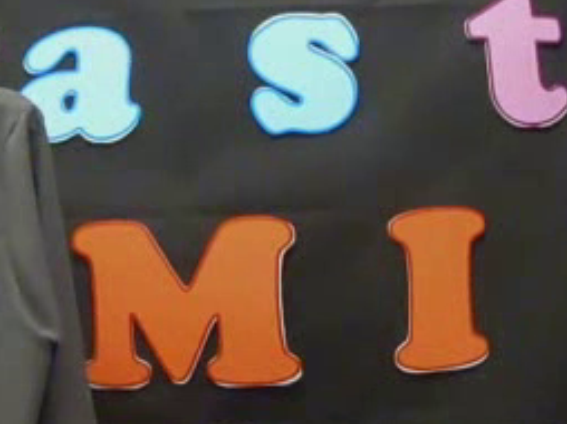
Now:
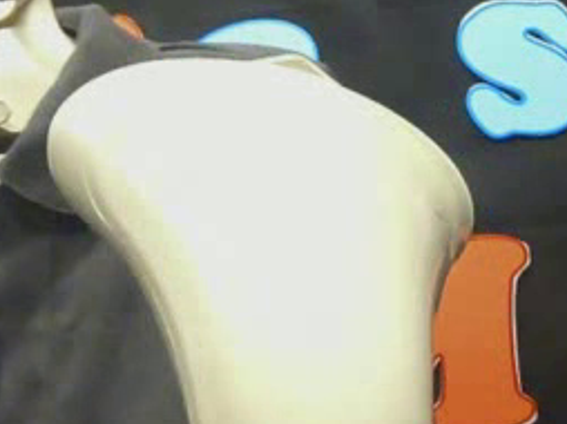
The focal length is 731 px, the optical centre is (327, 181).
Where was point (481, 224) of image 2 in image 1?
[252, 207]
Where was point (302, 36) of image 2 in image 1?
[116, 42]
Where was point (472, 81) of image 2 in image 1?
[257, 84]
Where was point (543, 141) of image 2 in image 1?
[316, 138]
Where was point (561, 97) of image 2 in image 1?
[335, 100]
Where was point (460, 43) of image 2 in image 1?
[251, 51]
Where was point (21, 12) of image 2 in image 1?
out of view
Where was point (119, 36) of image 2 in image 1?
out of view
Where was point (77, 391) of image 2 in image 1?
out of view
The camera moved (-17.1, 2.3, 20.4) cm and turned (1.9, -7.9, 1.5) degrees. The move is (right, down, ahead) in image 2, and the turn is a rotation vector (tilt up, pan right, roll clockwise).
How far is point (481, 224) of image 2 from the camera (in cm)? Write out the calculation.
In image 1: (252, 207)
Lens distortion: too large to triangulate
Depth by eye: about 102.6 cm
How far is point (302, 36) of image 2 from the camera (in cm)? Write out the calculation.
In image 1: (116, 42)
Lens distortion: too large to triangulate
Depth by eye: about 111.9 cm
